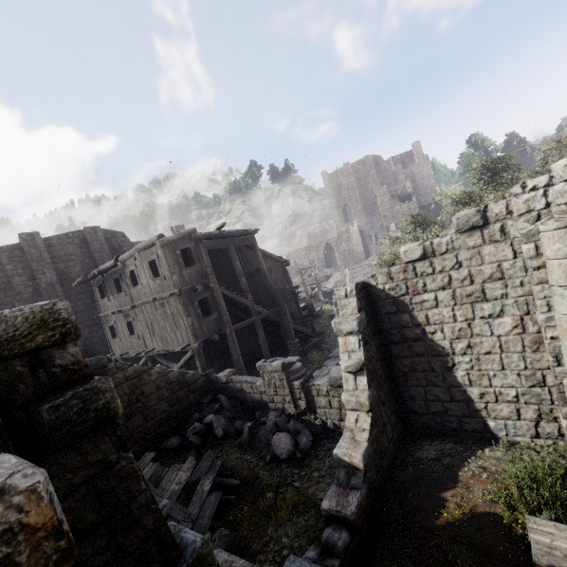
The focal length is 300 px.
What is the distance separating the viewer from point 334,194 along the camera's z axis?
214 feet

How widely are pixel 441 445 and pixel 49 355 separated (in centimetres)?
982

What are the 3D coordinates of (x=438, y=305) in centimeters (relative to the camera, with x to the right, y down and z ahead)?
(432, 63, 833)

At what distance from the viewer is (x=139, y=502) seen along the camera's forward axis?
333cm

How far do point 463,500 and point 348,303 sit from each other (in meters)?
5.27

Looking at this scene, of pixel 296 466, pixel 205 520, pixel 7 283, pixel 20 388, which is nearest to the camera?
pixel 20 388

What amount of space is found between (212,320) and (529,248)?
46.0 ft

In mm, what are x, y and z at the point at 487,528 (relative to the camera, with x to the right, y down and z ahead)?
(4128, 4953, 5920)

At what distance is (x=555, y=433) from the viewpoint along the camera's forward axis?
24.4ft

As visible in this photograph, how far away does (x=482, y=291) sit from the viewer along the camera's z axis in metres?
7.67

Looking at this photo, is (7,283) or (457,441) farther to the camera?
(7,283)

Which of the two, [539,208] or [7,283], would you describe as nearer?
[539,208]

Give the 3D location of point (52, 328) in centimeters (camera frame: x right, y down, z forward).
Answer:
(-231, 46, 308)

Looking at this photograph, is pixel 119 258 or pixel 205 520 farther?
pixel 119 258

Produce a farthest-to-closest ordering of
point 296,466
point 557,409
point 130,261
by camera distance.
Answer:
point 130,261 → point 296,466 → point 557,409

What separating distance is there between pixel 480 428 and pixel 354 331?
454cm

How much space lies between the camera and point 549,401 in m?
7.35

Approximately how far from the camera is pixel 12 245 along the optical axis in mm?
23627

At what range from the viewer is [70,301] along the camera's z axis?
999 inches

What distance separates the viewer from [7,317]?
2847mm

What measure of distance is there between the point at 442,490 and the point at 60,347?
8.51m

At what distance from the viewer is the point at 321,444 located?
10531mm

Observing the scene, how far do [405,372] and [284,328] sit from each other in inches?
479
